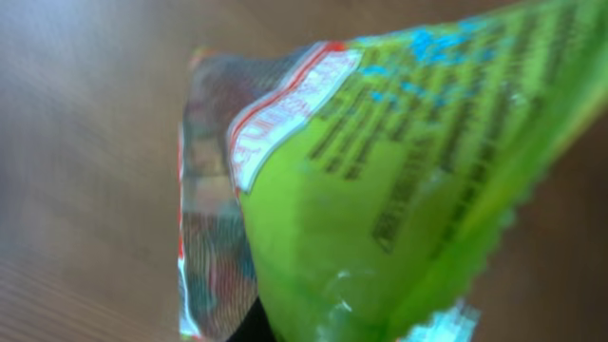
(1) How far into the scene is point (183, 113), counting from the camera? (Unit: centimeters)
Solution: ~26.5cm
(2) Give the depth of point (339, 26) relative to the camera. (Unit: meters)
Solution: ~0.294m
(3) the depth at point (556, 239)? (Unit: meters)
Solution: ~0.400m
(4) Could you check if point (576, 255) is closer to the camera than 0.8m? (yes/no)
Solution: Yes
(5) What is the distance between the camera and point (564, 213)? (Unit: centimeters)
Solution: ~40.0cm
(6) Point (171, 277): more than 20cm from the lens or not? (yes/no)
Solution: Yes
